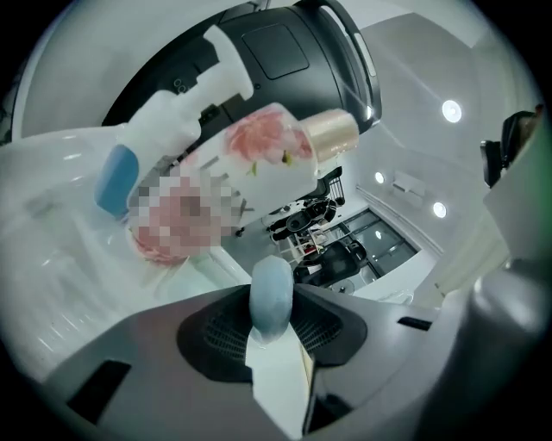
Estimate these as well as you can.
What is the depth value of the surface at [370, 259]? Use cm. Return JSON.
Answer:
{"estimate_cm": 420}
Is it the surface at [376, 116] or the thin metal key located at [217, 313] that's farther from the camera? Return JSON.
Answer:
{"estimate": null}
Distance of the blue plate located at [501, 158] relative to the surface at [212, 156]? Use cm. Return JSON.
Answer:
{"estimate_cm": null}
